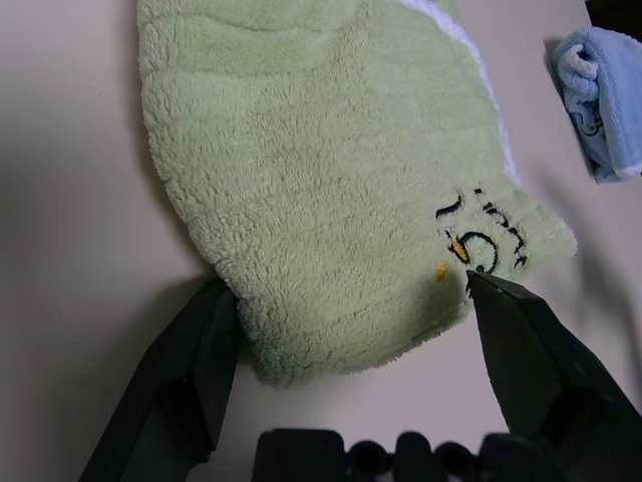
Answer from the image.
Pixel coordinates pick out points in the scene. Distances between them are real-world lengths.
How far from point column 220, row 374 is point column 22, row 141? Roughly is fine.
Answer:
70mm.
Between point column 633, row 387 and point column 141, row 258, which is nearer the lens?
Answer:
Point column 141, row 258.
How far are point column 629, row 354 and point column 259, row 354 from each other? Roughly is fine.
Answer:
390mm.
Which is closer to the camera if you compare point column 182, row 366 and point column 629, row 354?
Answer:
Point column 182, row 366.
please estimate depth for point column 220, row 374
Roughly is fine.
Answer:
91mm.
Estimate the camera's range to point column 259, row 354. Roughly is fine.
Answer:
109mm.
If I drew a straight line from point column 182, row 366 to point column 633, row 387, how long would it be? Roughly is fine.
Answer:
411mm.
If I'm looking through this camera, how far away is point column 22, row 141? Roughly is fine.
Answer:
90mm.
